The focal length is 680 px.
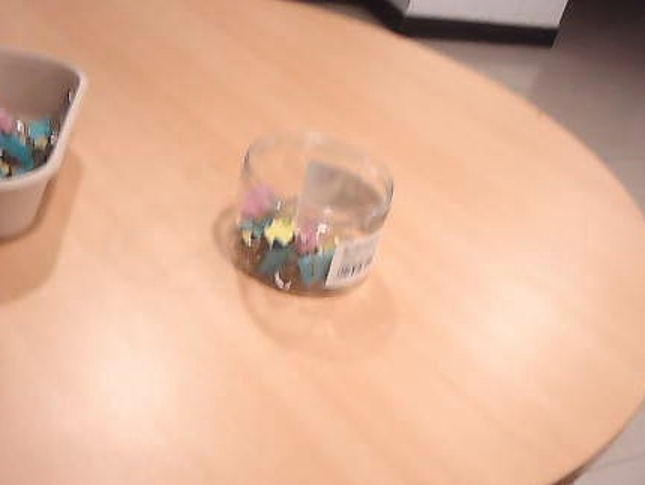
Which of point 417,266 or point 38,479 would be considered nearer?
point 38,479

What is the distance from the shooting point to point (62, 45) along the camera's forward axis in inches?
26.37

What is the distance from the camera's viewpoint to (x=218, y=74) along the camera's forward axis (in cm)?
69.4

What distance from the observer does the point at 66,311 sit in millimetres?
386

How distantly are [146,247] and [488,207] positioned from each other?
0.295 metres

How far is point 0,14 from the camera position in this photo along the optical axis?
2.289ft

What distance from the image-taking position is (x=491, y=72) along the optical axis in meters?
3.178

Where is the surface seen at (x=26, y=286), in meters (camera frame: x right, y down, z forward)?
(-0.171, 0.025, 0.396)

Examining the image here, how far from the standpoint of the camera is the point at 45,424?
0.323 m

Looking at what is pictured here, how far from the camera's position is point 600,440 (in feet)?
1.278

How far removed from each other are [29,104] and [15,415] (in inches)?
11.27

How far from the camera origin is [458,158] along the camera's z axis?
0.656 metres

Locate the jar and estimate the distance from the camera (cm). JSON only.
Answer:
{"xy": [315, 215], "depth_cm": 42.0}

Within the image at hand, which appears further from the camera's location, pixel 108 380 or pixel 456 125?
pixel 456 125

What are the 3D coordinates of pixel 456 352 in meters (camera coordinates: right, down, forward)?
(0.085, 0.069, 0.427)

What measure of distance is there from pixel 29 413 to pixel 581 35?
13.712ft

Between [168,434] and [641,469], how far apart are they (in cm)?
130.7

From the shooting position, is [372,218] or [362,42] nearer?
[372,218]
